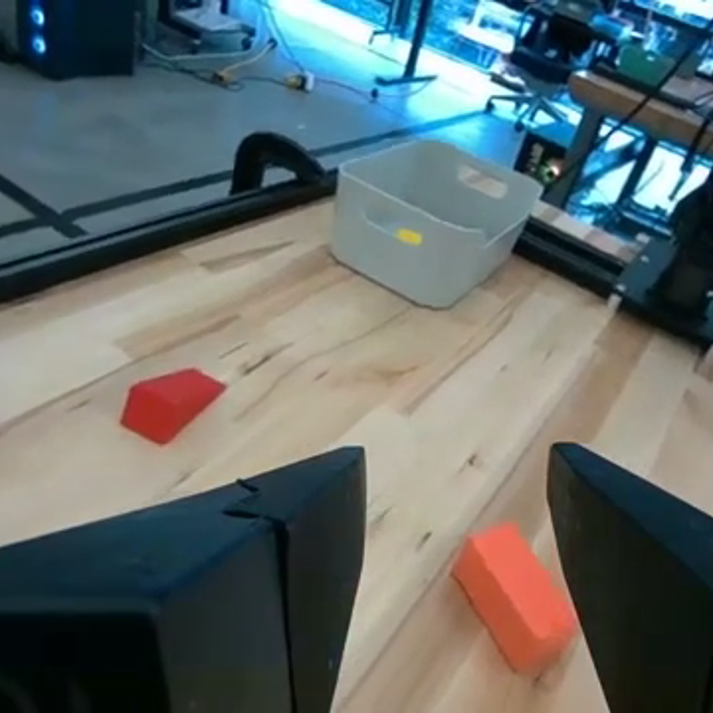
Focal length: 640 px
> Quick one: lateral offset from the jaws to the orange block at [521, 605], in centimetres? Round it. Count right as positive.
5
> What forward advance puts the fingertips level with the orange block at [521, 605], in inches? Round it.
6
